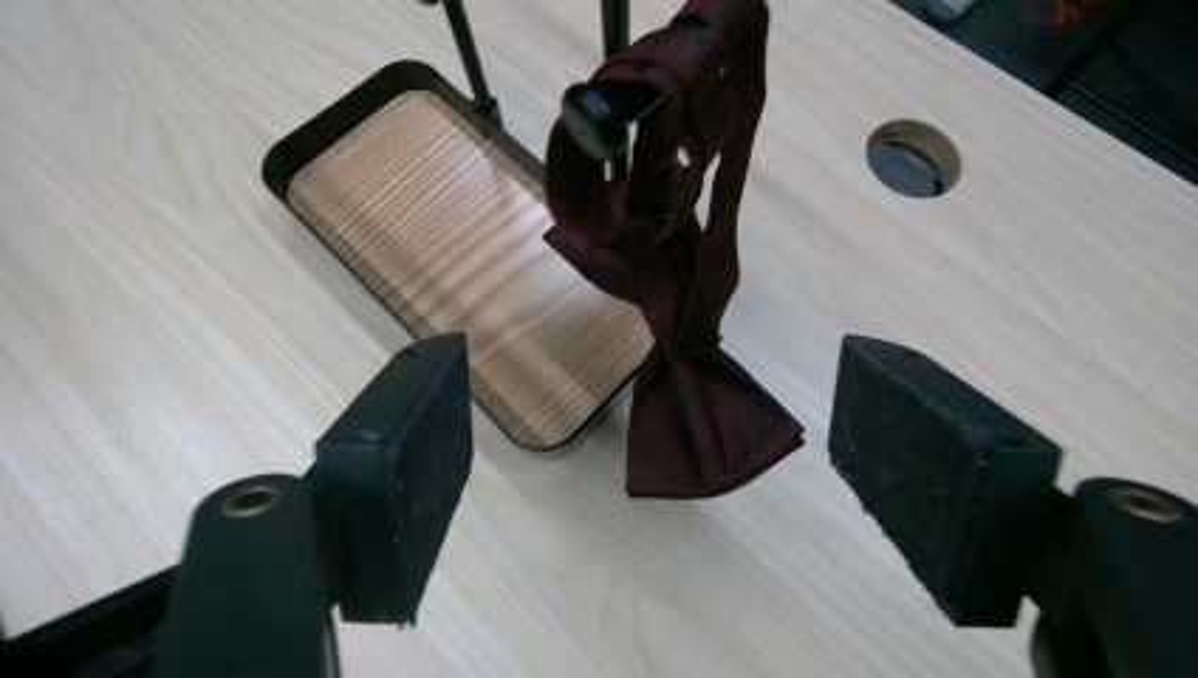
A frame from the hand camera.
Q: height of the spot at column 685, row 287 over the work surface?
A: Its height is 5 inches.
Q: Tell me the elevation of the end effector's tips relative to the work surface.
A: The tips are 6 inches up.
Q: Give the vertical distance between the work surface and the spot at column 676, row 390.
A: Its height is 3 inches.
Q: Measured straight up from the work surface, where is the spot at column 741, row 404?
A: Its height is 3 inches.
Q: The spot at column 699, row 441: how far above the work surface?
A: It's 3 inches up.
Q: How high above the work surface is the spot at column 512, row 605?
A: It's 0 inches up.
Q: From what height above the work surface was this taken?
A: The camera is at 11 inches.
